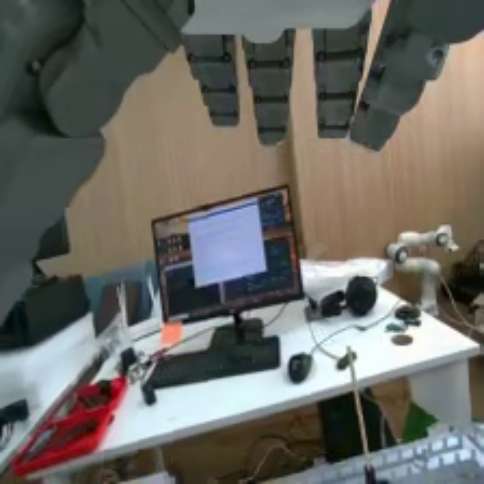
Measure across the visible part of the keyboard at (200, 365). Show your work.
Actual size ≈ 43.7 cm
Edge pixels: (150, 374), (280, 351)
Size in the image = √((280 − 150)² + (374 − 351)²) = 132 px
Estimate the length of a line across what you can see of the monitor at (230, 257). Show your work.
Actual size ≈ 53.0 cm
Edge pixels: (159, 268), (298, 248)
Size in the image = √((298 − 159)² + (268 − 248)²) = 140 px
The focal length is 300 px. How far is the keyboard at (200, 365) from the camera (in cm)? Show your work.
Distance = focal length × actual size / size in the image = 300 × 43.7 / 132 = 99.3 cm
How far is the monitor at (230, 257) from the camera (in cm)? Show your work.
Distance = focal length × actual size / size in the image = 300 × 53.0 / 140 = 113.6 cm
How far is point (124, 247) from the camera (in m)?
2.646
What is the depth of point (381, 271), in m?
1.187
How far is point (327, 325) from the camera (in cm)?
105.0
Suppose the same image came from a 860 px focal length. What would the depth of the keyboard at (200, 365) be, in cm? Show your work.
Distance = focal length × actual size / size in the image = 860 × 43.7 / 132 = 284.7 cm
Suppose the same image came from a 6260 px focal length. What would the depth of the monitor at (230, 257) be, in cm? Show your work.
Distance = focal length × actual size / size in the image = 6260 × 53.0 / 140 = 2369.9 cm
